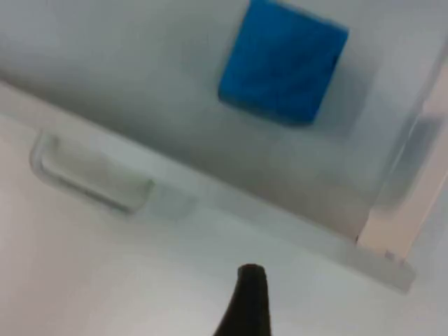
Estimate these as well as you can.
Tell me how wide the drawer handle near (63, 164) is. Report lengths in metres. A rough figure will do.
0.03 metres
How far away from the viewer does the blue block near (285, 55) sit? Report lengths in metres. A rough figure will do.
0.22 metres
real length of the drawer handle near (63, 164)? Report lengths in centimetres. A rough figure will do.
7 centimetres
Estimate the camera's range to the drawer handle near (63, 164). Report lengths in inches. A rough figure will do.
10 inches
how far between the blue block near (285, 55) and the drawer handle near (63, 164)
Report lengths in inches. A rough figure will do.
6 inches
